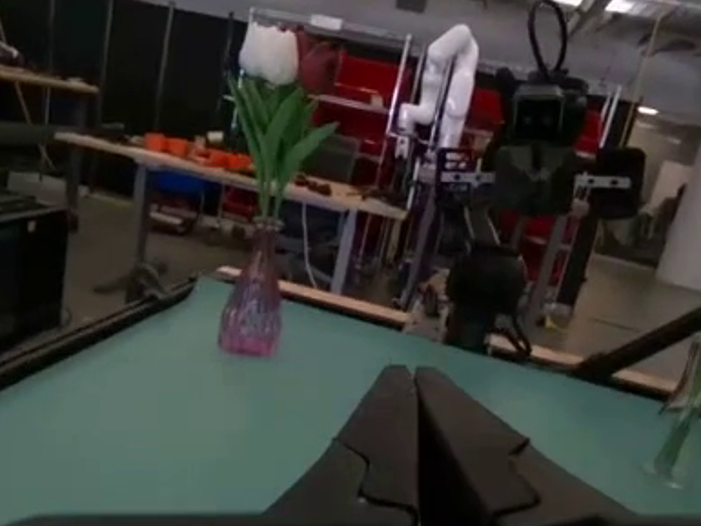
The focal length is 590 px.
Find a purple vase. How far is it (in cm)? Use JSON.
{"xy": [250, 317], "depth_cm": 63.8}
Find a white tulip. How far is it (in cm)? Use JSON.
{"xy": [266, 57], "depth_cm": 52.9}
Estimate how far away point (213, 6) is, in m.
4.749
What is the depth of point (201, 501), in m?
0.393
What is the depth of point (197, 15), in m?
4.691
